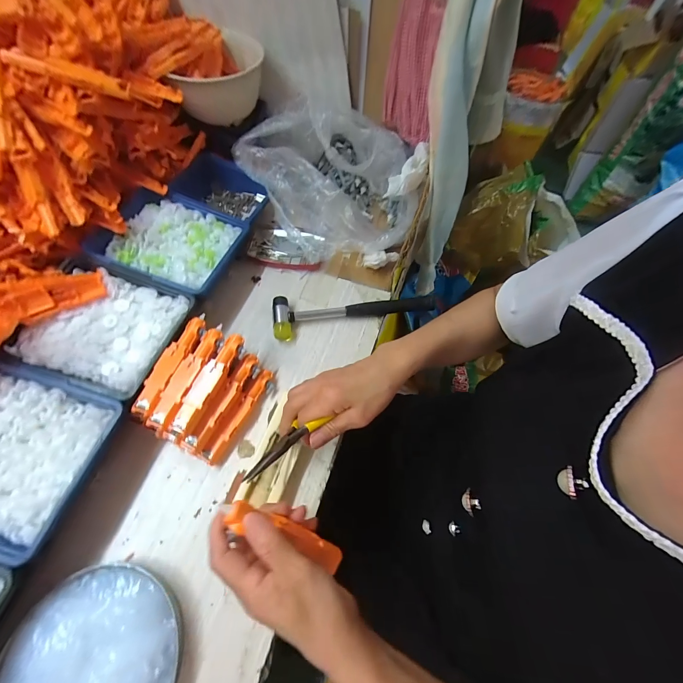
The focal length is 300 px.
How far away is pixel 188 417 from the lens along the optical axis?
31.1 centimetres

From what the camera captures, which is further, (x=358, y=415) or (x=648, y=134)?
(x=648, y=134)

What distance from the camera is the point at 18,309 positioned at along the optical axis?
0.320 metres

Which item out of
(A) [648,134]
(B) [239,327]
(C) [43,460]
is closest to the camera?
(C) [43,460]

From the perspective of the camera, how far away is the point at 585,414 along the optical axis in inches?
13.03

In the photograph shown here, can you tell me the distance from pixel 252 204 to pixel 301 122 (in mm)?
148

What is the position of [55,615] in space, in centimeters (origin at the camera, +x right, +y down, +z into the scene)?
(-24.5, 23.5, 25.9)

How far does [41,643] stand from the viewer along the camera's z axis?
0.816ft

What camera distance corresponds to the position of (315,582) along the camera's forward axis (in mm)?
205

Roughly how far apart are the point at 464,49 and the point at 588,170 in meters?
1.721

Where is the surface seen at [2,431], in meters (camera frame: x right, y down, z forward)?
(-0.336, 0.089, 0.301)

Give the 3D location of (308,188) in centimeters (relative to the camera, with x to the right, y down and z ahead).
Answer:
(-4.8, -22.3, 44.2)

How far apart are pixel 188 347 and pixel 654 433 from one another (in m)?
0.399

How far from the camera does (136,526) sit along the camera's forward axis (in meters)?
0.311

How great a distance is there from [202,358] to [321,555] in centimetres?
23.2

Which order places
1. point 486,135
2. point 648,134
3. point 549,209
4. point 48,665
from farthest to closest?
1. point 648,134
2. point 549,209
3. point 486,135
4. point 48,665

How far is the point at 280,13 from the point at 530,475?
2.181 feet

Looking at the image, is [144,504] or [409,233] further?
[409,233]

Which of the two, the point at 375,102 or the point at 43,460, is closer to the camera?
the point at 43,460

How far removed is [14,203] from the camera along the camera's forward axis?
1.152 feet

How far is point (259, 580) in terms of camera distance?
0.676ft

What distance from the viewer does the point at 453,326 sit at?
1.096 ft

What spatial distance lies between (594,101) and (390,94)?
6.442ft
